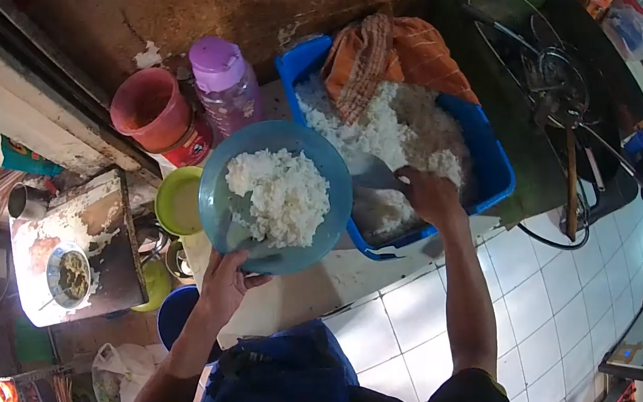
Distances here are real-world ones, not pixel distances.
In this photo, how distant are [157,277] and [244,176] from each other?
3.508ft

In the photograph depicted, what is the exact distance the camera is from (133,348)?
120.7 cm

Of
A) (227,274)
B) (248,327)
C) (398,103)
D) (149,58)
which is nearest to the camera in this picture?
(227,274)

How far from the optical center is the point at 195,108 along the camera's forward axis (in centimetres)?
60.4

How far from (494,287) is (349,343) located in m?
0.77

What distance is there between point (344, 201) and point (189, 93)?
0.42 m

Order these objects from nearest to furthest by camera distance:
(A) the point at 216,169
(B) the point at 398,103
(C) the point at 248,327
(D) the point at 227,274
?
(D) the point at 227,274, (A) the point at 216,169, (C) the point at 248,327, (B) the point at 398,103

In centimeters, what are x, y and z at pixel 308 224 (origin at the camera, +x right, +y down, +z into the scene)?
(-1.9, 3.4, 45.2)

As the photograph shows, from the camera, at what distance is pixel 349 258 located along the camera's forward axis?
0.66m

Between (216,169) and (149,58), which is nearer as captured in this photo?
(216,169)

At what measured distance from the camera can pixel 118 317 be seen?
1.36m

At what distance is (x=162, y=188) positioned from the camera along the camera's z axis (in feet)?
2.01

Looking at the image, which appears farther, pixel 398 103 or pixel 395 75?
pixel 398 103

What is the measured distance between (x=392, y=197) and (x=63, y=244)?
0.81 metres

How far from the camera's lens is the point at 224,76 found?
0.46 meters

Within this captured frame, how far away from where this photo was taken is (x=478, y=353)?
352mm

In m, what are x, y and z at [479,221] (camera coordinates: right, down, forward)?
(0.787, 0.100, 1.430)

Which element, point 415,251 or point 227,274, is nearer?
point 227,274

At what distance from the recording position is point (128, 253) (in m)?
0.64

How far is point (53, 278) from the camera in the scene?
58.3 cm

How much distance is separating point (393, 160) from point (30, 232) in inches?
41.20

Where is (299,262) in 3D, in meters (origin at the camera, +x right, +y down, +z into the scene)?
(-0.032, 0.090, 0.459)

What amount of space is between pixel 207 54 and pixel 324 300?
19.90 inches
